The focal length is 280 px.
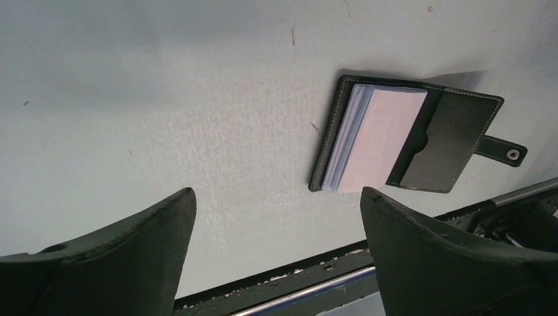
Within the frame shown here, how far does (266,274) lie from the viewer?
0.31 meters

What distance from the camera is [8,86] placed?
5.58 inches

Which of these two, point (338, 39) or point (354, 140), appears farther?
point (354, 140)

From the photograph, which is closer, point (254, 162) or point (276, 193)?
point (254, 162)

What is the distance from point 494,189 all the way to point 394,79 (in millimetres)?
284

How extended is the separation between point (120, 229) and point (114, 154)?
109mm

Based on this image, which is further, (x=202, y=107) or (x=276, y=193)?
(x=276, y=193)

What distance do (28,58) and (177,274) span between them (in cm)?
12.9

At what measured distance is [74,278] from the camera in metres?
0.06

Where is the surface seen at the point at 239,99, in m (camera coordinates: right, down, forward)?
(-0.027, -0.040, 0.188)

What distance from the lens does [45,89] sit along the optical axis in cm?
14.8

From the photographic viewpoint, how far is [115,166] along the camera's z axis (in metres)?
0.18

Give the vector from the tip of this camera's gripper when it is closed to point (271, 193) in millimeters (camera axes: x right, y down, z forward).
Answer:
(-6, 12, 96)

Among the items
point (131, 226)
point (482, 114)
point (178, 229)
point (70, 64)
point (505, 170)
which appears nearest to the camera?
point (131, 226)

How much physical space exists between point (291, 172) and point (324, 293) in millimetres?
218

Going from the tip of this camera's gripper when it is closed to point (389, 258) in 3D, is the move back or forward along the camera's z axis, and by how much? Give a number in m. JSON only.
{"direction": "back", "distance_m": 0.040}

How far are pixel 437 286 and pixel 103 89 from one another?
0.587 feet

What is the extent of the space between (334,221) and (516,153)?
0.18 meters

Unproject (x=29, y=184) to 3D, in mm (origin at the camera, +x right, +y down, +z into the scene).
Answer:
(-154, 15, 171)

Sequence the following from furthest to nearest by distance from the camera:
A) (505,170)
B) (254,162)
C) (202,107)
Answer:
(505,170) → (254,162) → (202,107)

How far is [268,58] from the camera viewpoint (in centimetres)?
17.9

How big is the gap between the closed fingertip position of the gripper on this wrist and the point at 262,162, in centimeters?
7.6

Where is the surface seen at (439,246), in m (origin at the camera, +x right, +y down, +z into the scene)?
(0.043, 0.024, 0.076)

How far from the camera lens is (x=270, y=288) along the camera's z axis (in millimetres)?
327

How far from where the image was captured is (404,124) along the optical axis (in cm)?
23.9

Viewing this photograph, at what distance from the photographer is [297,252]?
12.11 inches

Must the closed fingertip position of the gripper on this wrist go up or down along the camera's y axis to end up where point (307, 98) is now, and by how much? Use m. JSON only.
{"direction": "up", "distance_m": 0.062}
